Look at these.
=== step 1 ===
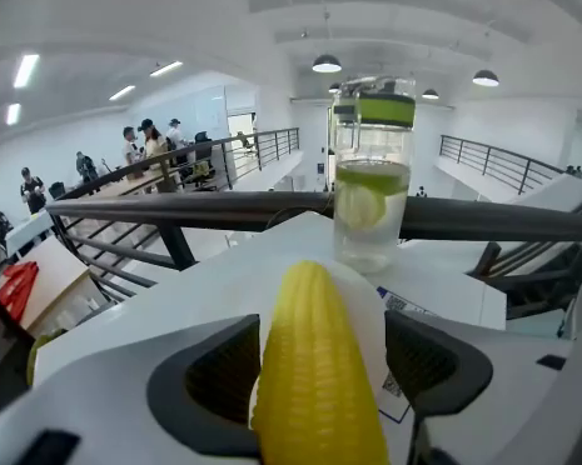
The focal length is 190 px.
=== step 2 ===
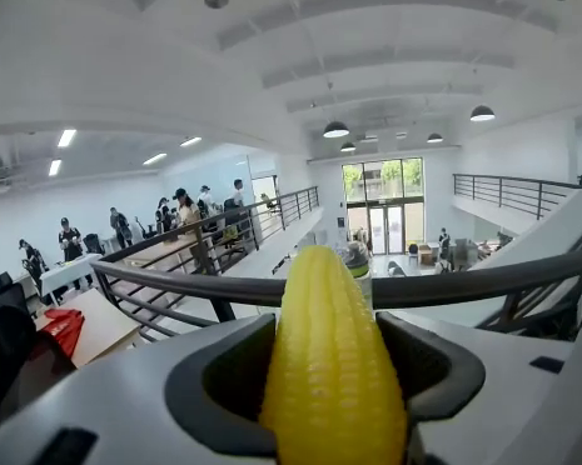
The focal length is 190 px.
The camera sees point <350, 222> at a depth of 7.21 metres.
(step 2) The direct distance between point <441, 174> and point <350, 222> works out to 3.91 metres.
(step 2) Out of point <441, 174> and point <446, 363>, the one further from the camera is point <441, 174>.
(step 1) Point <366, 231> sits 0.16 metres from the camera.
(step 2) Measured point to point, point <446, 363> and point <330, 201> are 7.32 metres apart.
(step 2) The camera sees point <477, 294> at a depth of 0.35 metres.
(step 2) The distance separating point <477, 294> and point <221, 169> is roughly 6.12 metres.
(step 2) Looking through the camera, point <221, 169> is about 5.49 metres away.
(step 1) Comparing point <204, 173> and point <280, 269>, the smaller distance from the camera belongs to point <280, 269>.
